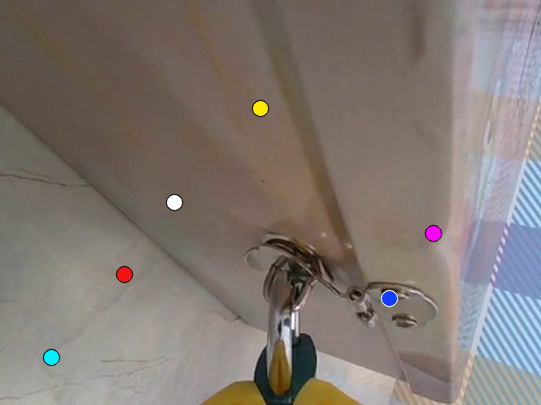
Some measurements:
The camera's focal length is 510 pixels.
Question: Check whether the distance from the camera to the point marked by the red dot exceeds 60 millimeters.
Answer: yes

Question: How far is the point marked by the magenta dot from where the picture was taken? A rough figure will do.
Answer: 73 millimeters

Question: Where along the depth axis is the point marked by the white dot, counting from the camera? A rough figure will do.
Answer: 109 millimeters

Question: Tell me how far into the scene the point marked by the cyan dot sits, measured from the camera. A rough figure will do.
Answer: 124 millimeters

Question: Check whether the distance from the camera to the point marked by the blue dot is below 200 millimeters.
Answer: yes

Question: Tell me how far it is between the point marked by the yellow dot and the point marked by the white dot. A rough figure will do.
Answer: 52 millimeters

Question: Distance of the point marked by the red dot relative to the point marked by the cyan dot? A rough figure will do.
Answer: 28 millimeters

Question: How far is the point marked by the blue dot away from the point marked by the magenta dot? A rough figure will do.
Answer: 32 millimeters

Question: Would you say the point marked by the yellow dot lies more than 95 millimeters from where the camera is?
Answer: no

